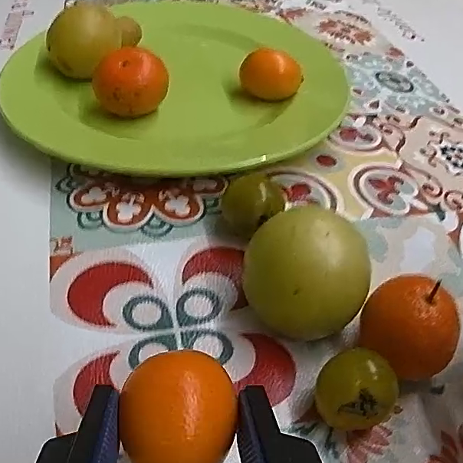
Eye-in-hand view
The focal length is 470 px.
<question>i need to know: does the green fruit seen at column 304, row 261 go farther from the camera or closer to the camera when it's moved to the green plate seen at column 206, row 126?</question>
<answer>farther</answer>
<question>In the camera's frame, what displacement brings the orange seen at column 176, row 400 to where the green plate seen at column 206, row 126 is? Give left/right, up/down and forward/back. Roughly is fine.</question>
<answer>right by 16mm, then up by 111mm, then forward by 147mm</answer>
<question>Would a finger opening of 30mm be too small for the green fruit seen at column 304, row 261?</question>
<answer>yes</answer>
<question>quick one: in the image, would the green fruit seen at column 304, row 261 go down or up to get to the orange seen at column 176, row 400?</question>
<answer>down</answer>
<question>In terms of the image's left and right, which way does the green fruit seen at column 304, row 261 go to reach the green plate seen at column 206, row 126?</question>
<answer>left</answer>
